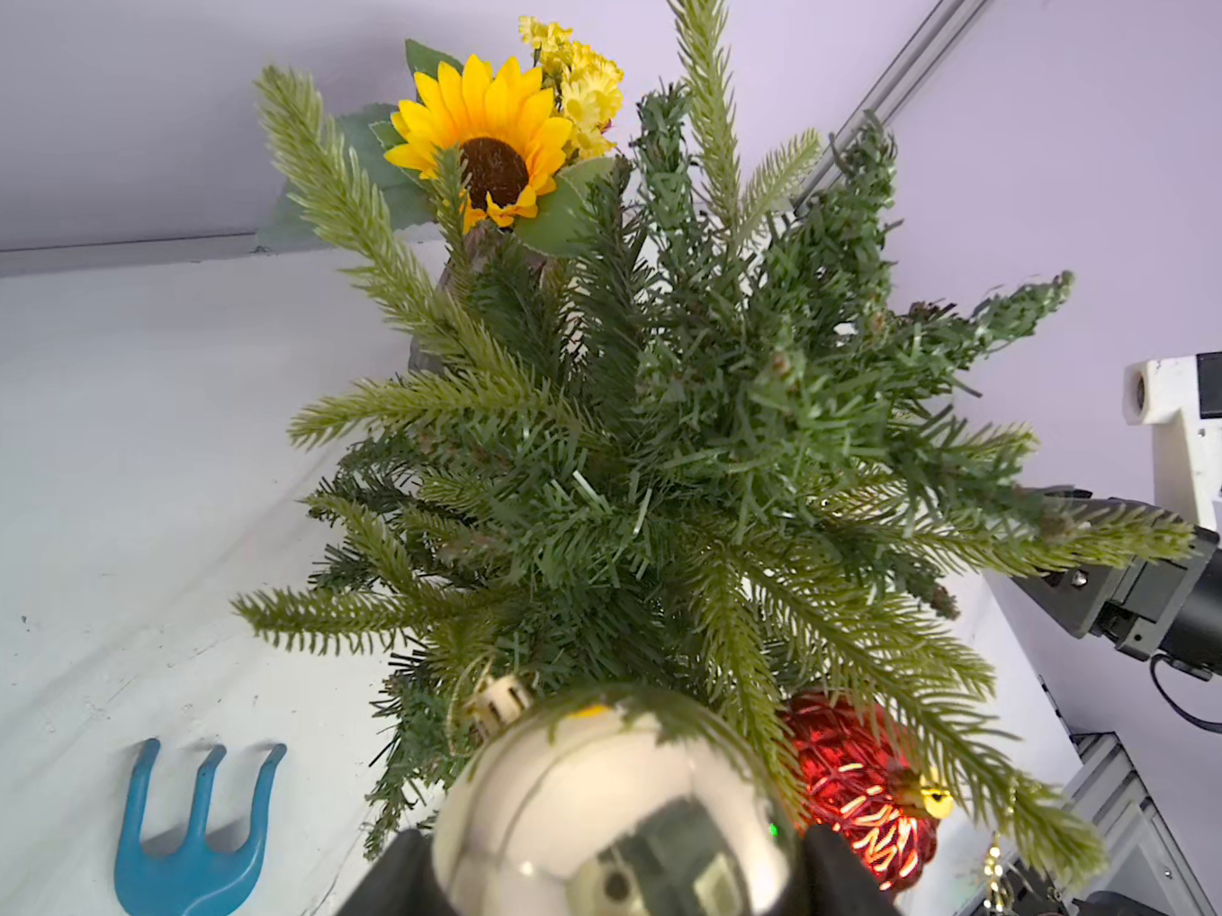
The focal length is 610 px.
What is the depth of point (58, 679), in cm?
34.8
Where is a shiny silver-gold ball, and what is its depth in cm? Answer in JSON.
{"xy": [615, 907], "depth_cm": 6.9}
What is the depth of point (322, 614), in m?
0.174
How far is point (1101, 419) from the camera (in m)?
0.624
